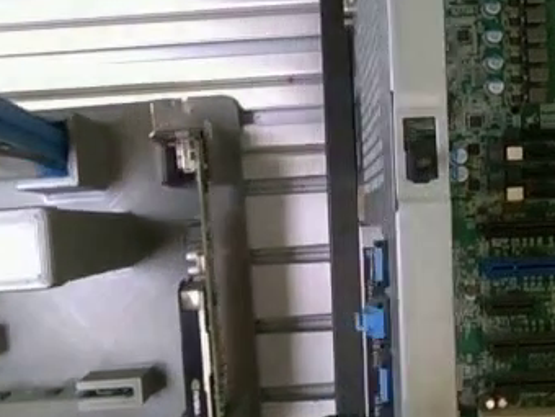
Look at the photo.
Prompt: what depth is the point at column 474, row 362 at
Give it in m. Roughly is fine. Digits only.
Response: 0.34

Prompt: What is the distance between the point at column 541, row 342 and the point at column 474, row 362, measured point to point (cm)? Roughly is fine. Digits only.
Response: 4

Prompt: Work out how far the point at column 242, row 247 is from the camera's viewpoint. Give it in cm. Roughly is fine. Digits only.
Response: 37

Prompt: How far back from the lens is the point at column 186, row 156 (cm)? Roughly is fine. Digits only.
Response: 29

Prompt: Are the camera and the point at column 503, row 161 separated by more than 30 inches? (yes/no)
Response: No.

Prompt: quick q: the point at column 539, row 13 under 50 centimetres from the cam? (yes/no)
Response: Yes.

